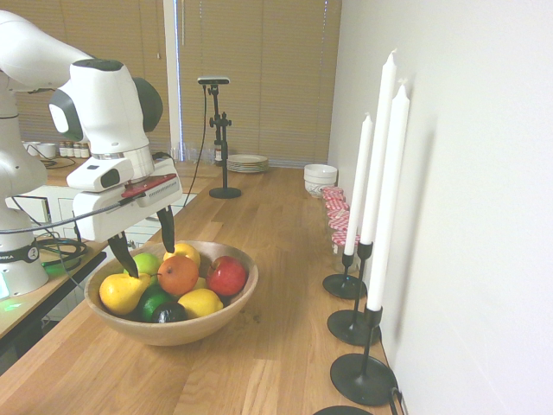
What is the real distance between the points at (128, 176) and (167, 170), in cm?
10.2
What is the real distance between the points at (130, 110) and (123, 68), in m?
0.060
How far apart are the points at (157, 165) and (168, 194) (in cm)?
5.6
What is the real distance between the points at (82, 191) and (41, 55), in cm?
33.0
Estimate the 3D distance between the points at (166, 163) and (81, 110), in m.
0.162
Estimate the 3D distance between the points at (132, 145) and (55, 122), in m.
0.155
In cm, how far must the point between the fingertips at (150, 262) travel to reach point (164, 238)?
5.1
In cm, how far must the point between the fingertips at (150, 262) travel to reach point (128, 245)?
7.5
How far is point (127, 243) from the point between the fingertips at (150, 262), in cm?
7.9
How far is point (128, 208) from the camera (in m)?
0.554
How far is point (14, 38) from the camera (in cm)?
62.2
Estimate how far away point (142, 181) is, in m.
0.556
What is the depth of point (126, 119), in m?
0.505
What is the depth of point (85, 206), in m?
0.490
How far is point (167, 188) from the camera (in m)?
0.624
